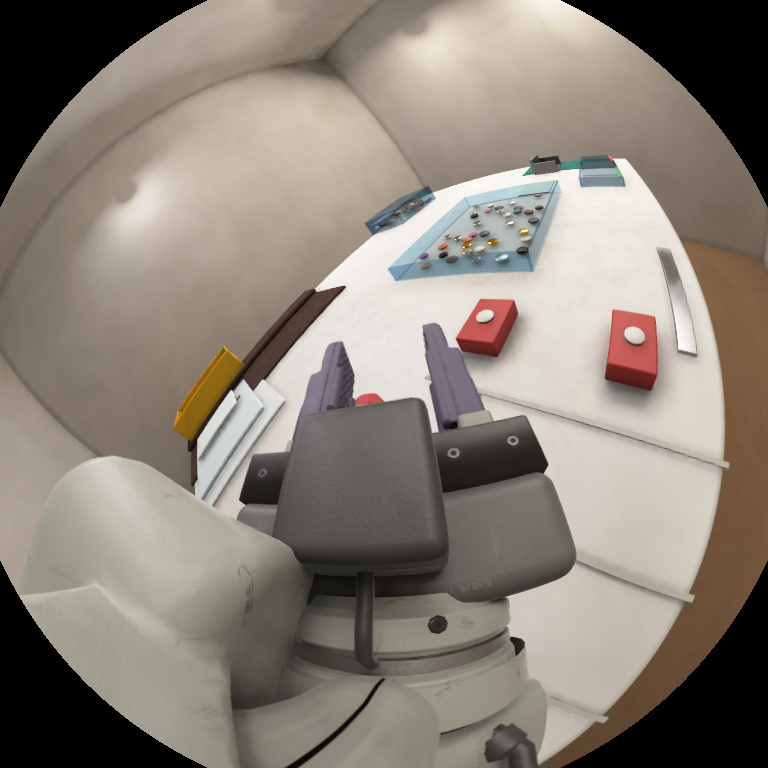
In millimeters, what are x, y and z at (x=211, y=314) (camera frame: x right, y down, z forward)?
(-1025, -413, 1234)

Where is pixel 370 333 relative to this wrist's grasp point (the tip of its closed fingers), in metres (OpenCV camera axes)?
(-0.030, -0.087, 0.378)

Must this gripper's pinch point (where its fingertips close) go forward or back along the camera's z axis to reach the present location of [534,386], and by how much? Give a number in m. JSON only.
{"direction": "forward", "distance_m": 0.096}

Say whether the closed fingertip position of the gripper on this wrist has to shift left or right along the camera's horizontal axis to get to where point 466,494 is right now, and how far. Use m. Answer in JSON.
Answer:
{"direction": "right", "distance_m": 0.019}

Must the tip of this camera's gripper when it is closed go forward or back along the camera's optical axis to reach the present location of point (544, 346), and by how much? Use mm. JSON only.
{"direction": "forward", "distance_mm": 116}

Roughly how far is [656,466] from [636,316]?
16.7cm

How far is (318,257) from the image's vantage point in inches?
62.12

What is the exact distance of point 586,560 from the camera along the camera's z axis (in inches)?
4.78

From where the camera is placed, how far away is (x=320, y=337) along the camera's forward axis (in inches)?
27.02

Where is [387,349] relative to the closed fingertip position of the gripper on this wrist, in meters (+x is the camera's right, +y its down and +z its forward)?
(0.005, -0.042, 0.303)

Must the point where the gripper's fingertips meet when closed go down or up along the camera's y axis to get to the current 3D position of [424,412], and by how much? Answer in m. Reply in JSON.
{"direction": "down", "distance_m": 0.026}

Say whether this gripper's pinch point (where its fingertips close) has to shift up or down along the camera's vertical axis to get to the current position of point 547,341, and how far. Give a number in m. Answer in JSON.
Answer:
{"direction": "up", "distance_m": 0.034}

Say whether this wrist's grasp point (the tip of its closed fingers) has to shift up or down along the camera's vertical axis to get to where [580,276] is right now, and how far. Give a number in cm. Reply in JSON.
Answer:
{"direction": "up", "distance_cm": 15.1}

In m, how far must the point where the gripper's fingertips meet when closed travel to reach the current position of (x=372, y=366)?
0.297

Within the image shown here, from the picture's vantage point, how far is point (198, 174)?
88.5 centimetres

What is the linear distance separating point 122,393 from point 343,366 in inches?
67.58

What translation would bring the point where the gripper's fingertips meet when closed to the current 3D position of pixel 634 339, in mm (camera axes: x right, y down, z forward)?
(255, -25, 11)

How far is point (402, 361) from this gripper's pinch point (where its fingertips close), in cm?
25.9

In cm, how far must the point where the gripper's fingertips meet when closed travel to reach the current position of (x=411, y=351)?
26.6

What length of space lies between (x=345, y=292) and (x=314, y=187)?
128.8 centimetres
